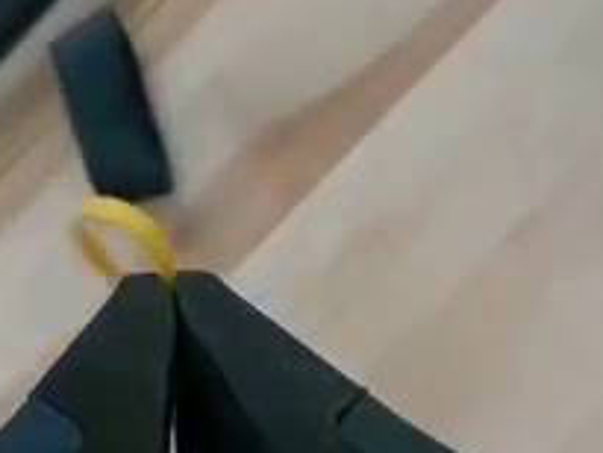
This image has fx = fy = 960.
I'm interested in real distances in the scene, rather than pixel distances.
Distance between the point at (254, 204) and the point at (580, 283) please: 8.6 centimetres
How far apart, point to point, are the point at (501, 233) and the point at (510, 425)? 4.9 centimetres
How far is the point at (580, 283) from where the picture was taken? 26.6 centimetres
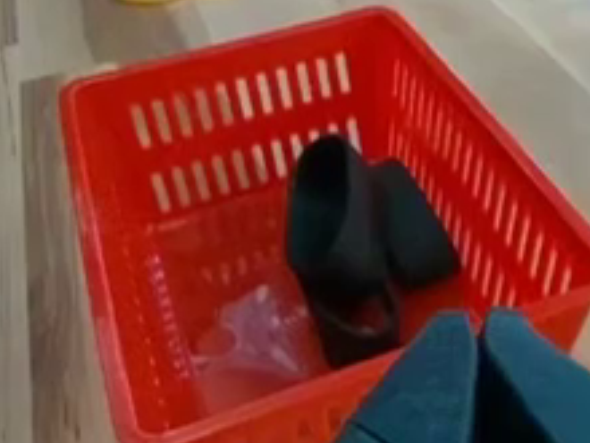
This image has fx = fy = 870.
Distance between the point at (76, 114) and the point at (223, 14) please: 18.4 centimetres
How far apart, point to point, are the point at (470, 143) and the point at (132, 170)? 11.5 centimetres
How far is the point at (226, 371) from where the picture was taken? 25.6 centimetres
